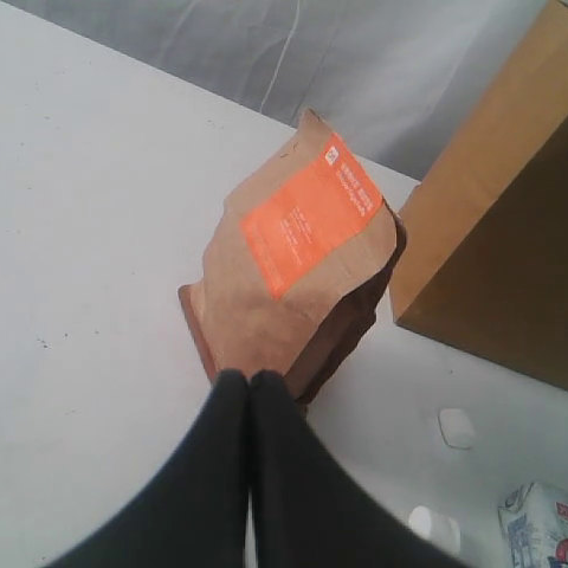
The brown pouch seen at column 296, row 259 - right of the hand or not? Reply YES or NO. YES
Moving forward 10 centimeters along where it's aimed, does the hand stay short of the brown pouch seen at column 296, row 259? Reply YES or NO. YES
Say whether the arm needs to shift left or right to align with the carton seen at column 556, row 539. Right, no doubt.
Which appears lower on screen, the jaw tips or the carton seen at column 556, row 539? In the shot, the carton seen at column 556, row 539 appears lower than the jaw tips.
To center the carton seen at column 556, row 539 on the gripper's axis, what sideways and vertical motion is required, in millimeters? Move 197 millimeters right and 225 millimeters down.
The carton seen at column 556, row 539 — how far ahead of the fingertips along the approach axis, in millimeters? Around 184 millimeters forward.
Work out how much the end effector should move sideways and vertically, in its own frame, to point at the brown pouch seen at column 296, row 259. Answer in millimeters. You'd move 30 millimeters right and 48 millimeters down.
